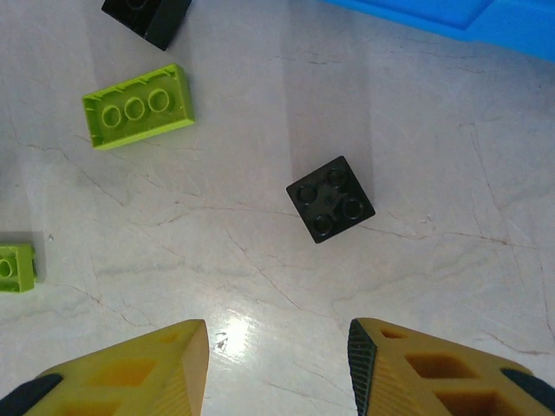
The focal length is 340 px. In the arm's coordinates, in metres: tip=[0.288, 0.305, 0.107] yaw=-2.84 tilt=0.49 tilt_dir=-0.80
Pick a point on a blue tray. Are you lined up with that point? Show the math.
Blue tray: pixel (521, 25)
Spot straight below the gripper: (318, 269)
Offset right in the image ≈ 0.076 m
Offset up in the image ≈ 0.097 m
Image right, in the arm's axes = (cos(yaw), sin(yaw)) = (cos(-2.84), sin(-2.84)) = (-0.955, -0.297)
Image up, in the arm's axes = (-sin(yaw), cos(yaw)) = (0.297, -0.955)
Move = offset right * image right + offset up * image up = 0.076 * (-0.955, -0.297) + 0.097 * (0.297, -0.955) = (-0.044, -0.115) m
Goal = tip + move = (0.288, 0.305) + (-0.044, -0.115) = (0.244, 0.190) m
Distance to move = sqrt((-0.044)^2 + (-0.115)^2) = 0.123 m
Lined up (within 0.02 m)? 0.123 >= 0.02, so no
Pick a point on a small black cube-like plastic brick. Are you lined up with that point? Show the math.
Small black cube-like plastic brick: pixel (330, 199)
Spot straight below the gripper: (318, 269)
Offset right in the image ≈ 0.009 m
Offset up in the image ≈ 0.038 m
Image right, in the arm's axes = (cos(yaw), sin(yaw)) = (cos(-2.84), sin(-2.84)) = (-0.955, -0.297)
Image up, in the arm's axes = (-sin(yaw), cos(yaw)) = (0.297, -0.955)
Move = offset right * image right + offset up * image up = 0.009 * (-0.955, -0.297) + 0.038 * (0.297, -0.955) = (0.003, -0.039) m
Goal = tip + move = (0.288, 0.305) + (0.003, -0.039) = (0.291, 0.266) m
Distance to move = sqrt(0.003^2 + (-0.039)^2) = 0.039 m
Lined up (within 0.02 m)? 0.039 >= 0.02, so no
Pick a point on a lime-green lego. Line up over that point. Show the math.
Lime-green lego: pixel (147, 106)
Spot straight below the gripper: (318, 269)
Offset right in the image ≈ -0.094 m
Offset up in the image ≈ 0.092 m
Image right, in the arm's axes = (cos(yaw), sin(yaw)) = (cos(-2.84), sin(-2.84)) = (-0.955, -0.297)
Image up, in the arm's axes = (-sin(yaw), cos(yaw)) = (0.297, -0.955)
Move = offset right * image right + offset up * image up = -0.094 * (-0.955, -0.297) + 0.092 * (0.297, -0.955) = (0.117, -0.060) m
Goal = tip + move = (0.288, 0.305) + (0.117, -0.060) = (0.405, 0.245) m
Distance to move = sqrt(0.117^2 + (-0.060)^2) = 0.131 m
Lined up before the move (within 0.02 m)? 0.131 >= 0.02, so no
